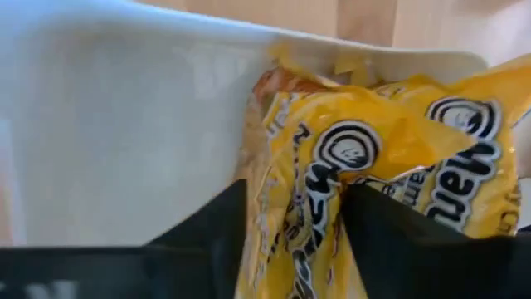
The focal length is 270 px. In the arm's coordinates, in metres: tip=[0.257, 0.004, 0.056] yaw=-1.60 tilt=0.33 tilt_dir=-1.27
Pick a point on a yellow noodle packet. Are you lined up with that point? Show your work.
Yellow noodle packet: pixel (364, 173)
Going straight down, the gripper lands at: (291, 195)
Offset right in the image ≈ 0.015 m
Offset up in the image ≈ 0.016 m
Image right, in the arm's axes = (cos(yaw), sin(yaw)) = (cos(-1.60), sin(-1.60)) = (-0.029, -1.000)
Image up, in the arm's axes = (-sin(yaw), cos(yaw)) = (1.000, -0.029)
Move = offset right × image right + offset up × image up = 0.015 × (-0.029, -1.000) + 0.016 × (1.000, -0.029) = (0.016, -0.015) m
Target = tip + move = (0.257, 0.004) + (0.016, -0.015) = (0.273, -0.011) m
Distance to move = √(0.016² + (-0.015)²) = 0.022 m
Lined up (within 0.02 m)? 0.022 ≥ 0.02, so no
